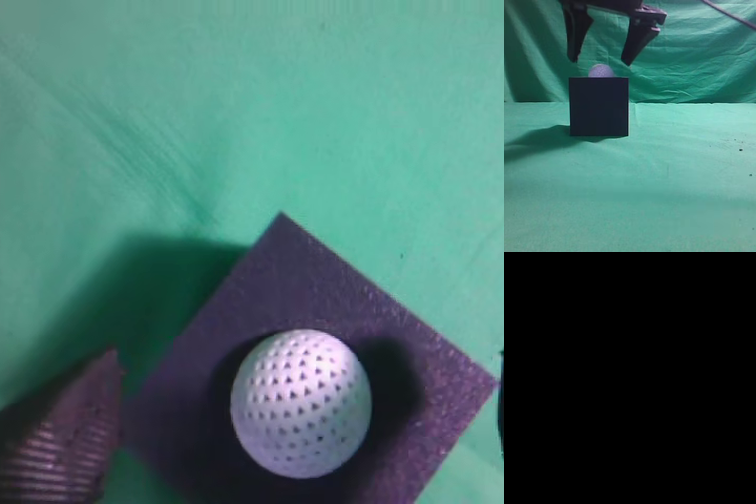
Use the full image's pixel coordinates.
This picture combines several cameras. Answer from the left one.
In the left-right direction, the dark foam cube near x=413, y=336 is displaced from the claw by 3 cm to the right.
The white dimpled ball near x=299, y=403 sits 3 cm from the gripper's fingertips.
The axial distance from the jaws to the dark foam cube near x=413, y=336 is 3 cm.
